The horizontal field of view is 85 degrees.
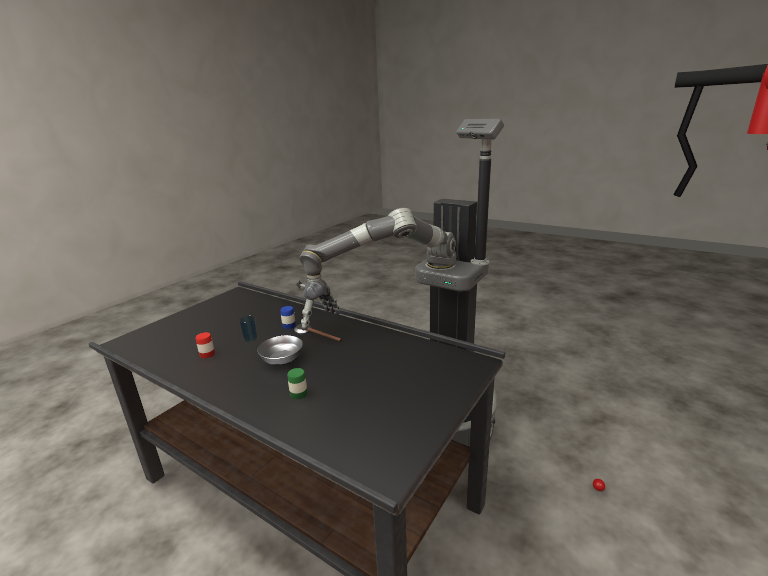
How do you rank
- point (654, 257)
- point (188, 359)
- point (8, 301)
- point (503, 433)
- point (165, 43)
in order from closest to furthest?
point (188, 359) < point (503, 433) < point (8, 301) < point (165, 43) < point (654, 257)

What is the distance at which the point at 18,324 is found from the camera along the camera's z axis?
3760 mm

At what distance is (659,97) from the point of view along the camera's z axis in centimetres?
535.0

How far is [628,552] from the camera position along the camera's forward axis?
1791mm

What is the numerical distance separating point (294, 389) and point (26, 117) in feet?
12.63

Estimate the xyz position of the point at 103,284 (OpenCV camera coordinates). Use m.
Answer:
(-2.854, -0.036, 4.287)

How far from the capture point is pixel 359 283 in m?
4.70

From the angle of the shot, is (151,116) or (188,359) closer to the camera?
(188,359)

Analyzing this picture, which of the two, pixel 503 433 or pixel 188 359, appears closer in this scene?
pixel 188 359

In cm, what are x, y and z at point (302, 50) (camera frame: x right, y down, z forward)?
(-113.8, -331.6, 588.2)

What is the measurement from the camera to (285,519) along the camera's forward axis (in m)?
1.55

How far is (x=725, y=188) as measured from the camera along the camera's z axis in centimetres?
530.1

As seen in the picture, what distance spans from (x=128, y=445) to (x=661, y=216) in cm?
653.8

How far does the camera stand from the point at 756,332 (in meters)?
3.40

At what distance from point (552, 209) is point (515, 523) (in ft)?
18.11

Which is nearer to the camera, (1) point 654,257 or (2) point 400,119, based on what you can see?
(1) point 654,257

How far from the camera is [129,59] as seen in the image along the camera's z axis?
13.479ft

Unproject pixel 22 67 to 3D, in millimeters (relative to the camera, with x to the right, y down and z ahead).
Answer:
(-2974, -1814, 3466)

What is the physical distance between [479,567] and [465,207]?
1.57 m

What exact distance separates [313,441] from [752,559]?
6.284ft

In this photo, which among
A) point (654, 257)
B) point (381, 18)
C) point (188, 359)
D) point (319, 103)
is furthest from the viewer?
point (381, 18)

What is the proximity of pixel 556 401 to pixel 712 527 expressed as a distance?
96.7cm

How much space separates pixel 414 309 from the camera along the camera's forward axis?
13.254 ft
